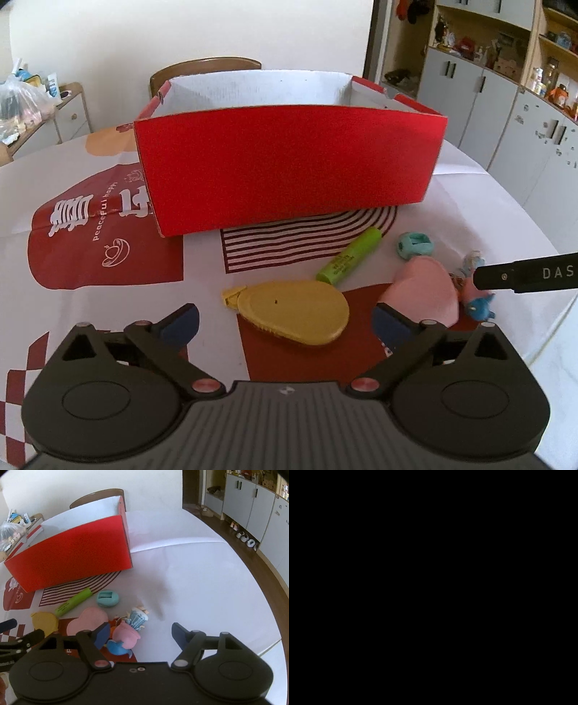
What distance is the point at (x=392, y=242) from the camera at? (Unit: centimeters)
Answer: 25.6
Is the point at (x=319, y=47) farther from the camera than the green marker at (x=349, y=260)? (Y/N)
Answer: Y
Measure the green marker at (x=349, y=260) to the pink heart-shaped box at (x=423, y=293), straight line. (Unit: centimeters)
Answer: 6.7
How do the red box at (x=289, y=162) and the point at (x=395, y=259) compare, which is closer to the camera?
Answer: red box at (x=289, y=162)
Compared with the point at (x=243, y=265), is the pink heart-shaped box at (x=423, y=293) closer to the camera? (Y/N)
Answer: Y
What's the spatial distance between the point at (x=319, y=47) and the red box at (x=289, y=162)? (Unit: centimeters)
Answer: 111.5
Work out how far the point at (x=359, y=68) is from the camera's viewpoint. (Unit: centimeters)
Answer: 109.1
